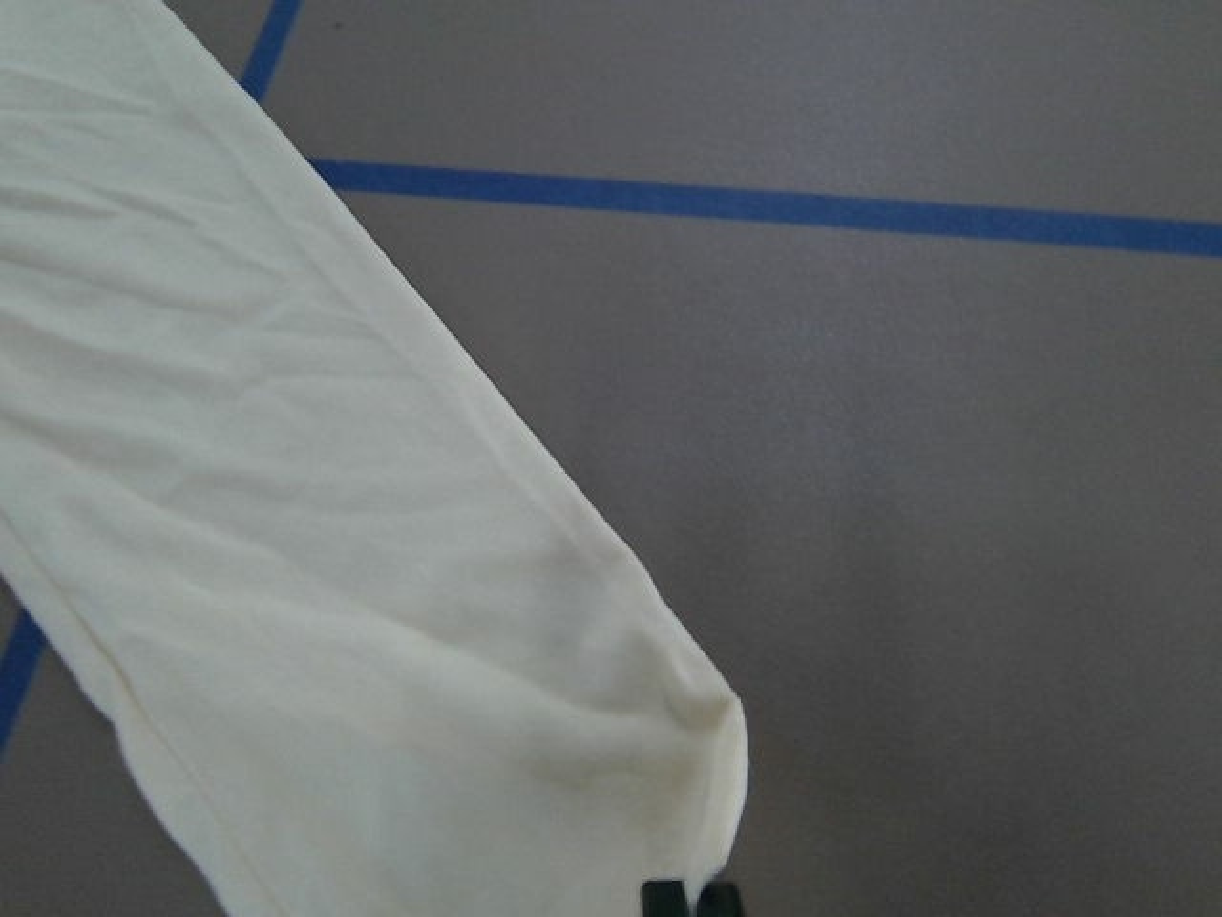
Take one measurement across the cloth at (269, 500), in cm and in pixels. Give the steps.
Physical size ≈ 12.1 cm
Opposite edges: (61, 653), (467, 357)
Apparent size = √((467 − 61)² + (653 − 357)²) = 502 px
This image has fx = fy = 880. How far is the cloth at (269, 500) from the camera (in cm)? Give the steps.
Depth = focal length × physical size / apparent size = 880 × 12.1 / 502 = 21.2 cm
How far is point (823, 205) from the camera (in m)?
0.237
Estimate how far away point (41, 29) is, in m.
0.295
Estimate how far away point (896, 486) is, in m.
0.207
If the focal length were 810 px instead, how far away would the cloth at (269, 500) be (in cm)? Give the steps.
Depth = focal length × physical size / apparent size = 810 × 12.1 / 502 = 19.5 cm
